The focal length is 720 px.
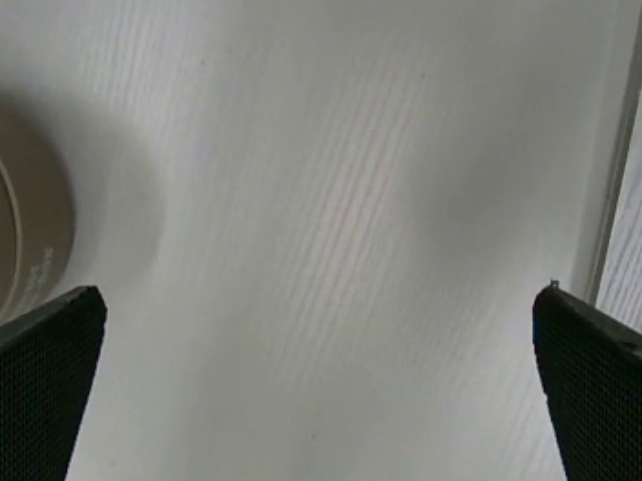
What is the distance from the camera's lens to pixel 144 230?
31.6cm

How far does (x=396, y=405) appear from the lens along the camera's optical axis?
0.296m

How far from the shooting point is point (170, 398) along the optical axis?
32.7cm

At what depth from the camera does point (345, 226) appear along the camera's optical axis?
289 mm

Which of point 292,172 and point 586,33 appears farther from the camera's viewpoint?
point 292,172

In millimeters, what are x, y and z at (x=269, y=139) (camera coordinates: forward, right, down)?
(292, -21, -42)

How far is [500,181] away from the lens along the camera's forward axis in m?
0.268

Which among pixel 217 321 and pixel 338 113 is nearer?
pixel 338 113

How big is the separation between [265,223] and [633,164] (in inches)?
5.67

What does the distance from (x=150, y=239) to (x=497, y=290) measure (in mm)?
150

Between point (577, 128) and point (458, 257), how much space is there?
0.065 metres

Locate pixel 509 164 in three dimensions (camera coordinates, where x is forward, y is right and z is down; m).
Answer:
(0.266, 0.071, -0.028)

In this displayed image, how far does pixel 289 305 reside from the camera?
302 millimetres

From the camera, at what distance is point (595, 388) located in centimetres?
11.9

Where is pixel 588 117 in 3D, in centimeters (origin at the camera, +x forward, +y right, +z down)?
(25.5, 9.7, -4.5)

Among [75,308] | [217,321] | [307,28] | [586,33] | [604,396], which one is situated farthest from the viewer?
[217,321]

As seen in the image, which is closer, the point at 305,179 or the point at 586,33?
the point at 586,33

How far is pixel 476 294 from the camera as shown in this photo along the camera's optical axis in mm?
278

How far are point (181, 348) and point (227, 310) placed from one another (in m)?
0.030

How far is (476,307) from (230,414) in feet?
0.393

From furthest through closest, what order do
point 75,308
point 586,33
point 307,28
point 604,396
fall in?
point 307,28
point 586,33
point 75,308
point 604,396

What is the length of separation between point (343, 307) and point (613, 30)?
147mm

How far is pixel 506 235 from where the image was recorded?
0.888ft
